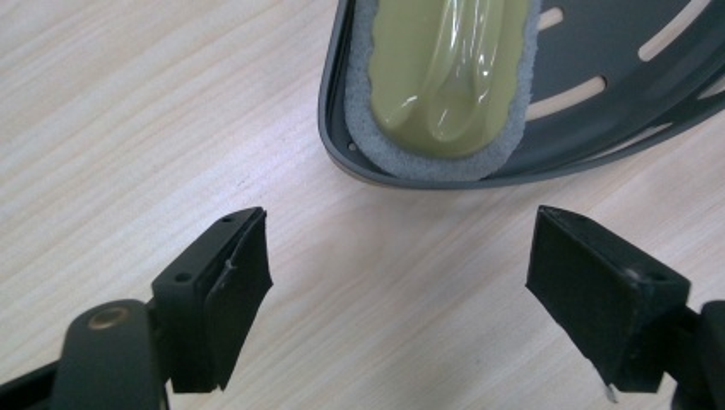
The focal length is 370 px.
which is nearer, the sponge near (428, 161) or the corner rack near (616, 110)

The sponge.

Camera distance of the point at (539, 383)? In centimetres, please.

About 19.0 cm.

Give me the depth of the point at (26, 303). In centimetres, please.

About 17.5 cm.

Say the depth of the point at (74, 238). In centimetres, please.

About 17.5 cm.

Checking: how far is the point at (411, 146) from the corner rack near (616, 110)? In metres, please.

About 0.118 m.

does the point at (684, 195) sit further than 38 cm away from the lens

No.

